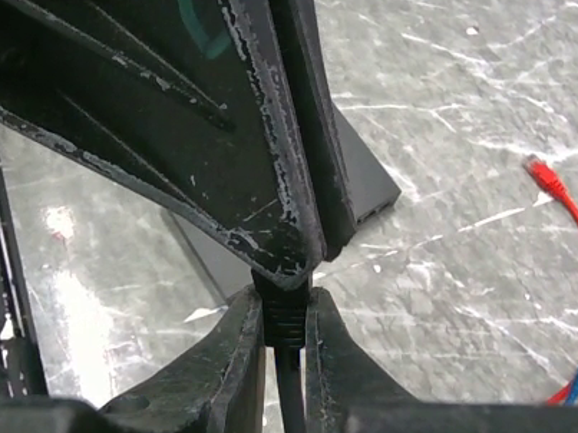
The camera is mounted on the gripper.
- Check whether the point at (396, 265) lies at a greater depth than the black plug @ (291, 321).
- Yes
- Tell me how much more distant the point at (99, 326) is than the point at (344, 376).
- Roughly 32 cm
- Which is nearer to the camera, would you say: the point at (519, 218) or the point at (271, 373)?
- The point at (271, 373)
